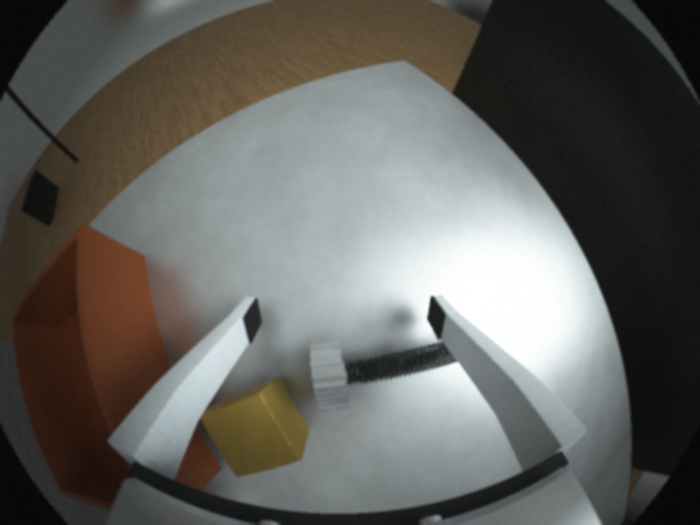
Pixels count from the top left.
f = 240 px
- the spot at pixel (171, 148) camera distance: 1.03 m
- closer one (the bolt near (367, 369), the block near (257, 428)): the block
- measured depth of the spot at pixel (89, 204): 0.91 m
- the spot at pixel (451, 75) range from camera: 1.36 m
